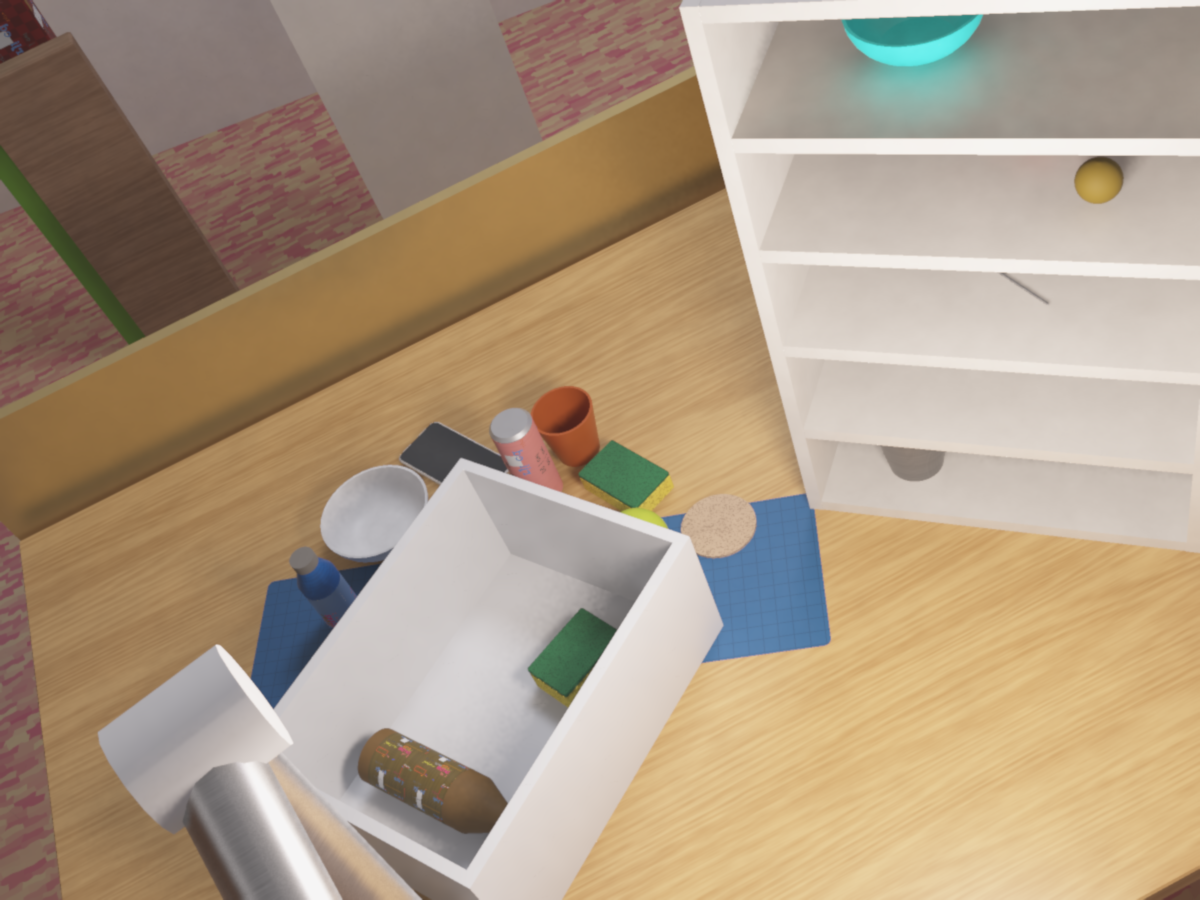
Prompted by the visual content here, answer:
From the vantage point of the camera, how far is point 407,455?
5.812 ft

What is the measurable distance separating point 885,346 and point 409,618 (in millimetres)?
593

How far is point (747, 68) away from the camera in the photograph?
3.846 ft

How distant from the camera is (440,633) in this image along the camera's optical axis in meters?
1.55

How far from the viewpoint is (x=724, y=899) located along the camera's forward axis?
1296 mm

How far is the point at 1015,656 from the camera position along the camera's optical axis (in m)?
1.37

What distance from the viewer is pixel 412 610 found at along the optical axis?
1496 mm

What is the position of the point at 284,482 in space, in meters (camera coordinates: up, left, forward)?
(-0.043, 0.422, 1.814)

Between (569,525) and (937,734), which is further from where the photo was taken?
(569,525)

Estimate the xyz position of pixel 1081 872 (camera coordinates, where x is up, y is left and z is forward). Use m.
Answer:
(-0.381, -0.434, 1.223)

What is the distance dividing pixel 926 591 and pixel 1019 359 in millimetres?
306

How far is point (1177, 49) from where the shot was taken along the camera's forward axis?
107.0cm

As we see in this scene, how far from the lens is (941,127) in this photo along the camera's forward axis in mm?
1088

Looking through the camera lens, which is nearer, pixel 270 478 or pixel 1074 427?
pixel 1074 427

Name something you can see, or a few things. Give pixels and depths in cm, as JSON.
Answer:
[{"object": "sponge", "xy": [571, 656], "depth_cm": 146.5}, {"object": "bowl", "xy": [373, 512], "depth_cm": 172.8}]

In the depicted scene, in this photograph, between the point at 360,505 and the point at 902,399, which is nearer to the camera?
the point at 902,399

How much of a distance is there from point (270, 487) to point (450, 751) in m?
0.52

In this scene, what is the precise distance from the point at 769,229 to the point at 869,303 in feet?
0.50
